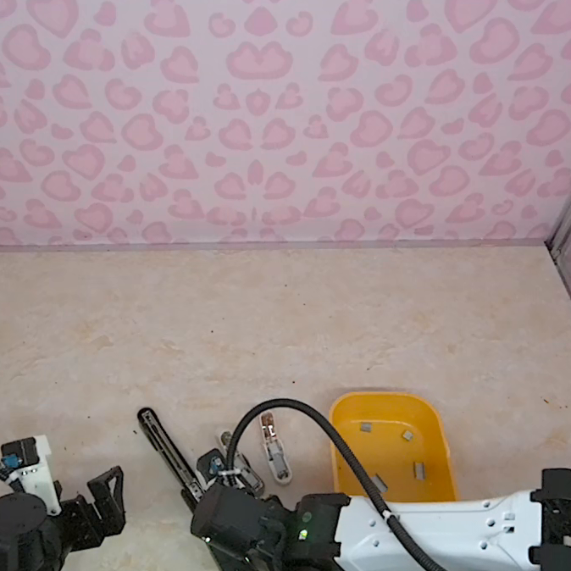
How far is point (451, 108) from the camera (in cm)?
104.4
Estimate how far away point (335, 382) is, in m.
1.040
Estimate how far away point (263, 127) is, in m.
1.076
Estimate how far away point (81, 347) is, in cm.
109.1
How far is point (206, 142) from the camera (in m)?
1.094
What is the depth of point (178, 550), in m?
0.869
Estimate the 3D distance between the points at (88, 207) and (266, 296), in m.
0.375
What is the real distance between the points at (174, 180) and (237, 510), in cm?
68.4
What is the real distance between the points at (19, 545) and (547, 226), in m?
1.123
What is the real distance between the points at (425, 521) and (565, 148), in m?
0.855
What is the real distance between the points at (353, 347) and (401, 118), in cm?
39.5
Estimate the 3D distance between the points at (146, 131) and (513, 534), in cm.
83.7
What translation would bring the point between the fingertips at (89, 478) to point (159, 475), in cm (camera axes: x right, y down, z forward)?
7.8, 3.1, 12.3
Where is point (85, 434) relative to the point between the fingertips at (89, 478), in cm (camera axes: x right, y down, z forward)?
-4.1, -2.1, 17.1
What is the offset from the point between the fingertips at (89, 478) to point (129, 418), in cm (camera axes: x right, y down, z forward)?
2.4, -4.2, 18.5
